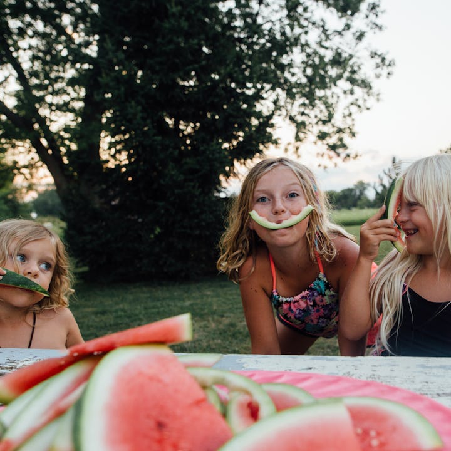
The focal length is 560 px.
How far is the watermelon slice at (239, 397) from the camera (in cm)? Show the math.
Edges: (191, 367), (238, 433)
Physical span ~ 7.2 cm
Span in pixels = sqrt((238 - 191)**2 + (433 - 367)**2) = 81 px
Distance = focal length * physical span / span in pixels = 560 * 7.2 / 81 = 49.8 cm
